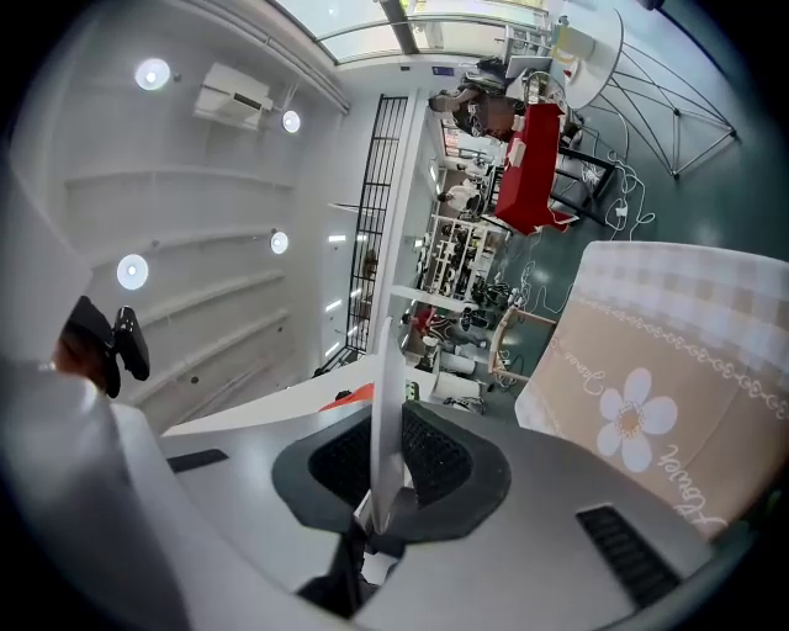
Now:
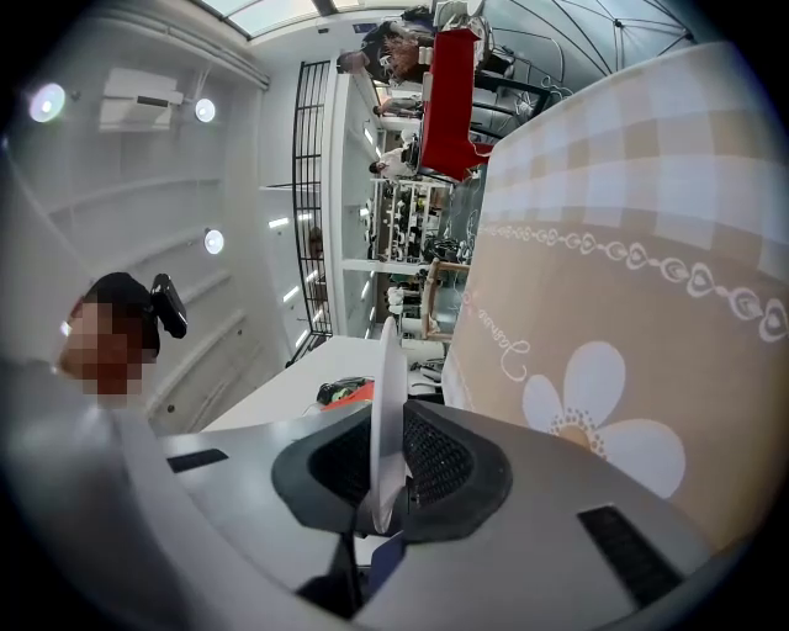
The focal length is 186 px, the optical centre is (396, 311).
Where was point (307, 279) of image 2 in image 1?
[351, 295]
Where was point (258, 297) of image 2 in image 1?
[303, 302]
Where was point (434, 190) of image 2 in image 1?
[489, 234]
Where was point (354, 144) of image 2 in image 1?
[419, 180]
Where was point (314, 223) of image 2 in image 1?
[373, 246]
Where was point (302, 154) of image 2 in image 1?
[372, 181]
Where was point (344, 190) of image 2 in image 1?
[406, 221]
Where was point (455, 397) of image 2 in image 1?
[533, 416]
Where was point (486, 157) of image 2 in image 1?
[560, 225]
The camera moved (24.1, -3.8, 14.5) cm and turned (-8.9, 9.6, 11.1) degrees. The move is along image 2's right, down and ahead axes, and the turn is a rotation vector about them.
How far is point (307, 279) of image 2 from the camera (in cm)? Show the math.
Match in image 1: (351, 295)
Lens distortion: small
With the camera's turn undone = (351, 295) rotated by (8.9, -9.6, -11.1) degrees = (309, 277)
Disparity in x = 309 - 307 = 2 px, too small to triangulate
Estimated depth: about 523.9 cm
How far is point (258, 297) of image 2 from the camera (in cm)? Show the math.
Match in image 1: (303, 302)
Lens distortion: too large to triangulate
Estimated depth: about 558.6 cm
